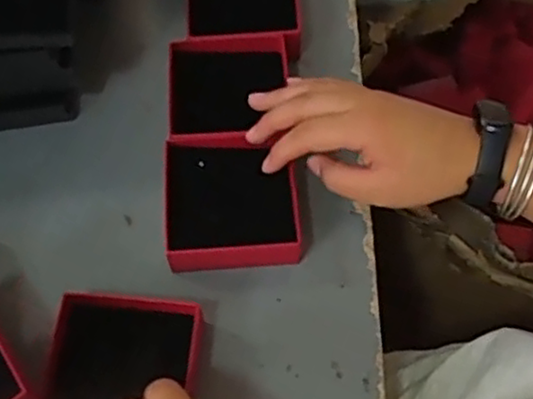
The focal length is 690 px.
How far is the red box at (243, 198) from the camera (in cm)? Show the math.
Edge pixels: (164, 205), (299, 205)
Actual size: about 9.3 cm
Apparent size = 299 - 164 = 135 px
Distance from the camera = focal length * actual size / apparent size = 690 * 9.3 / 135 = 47.5 cm
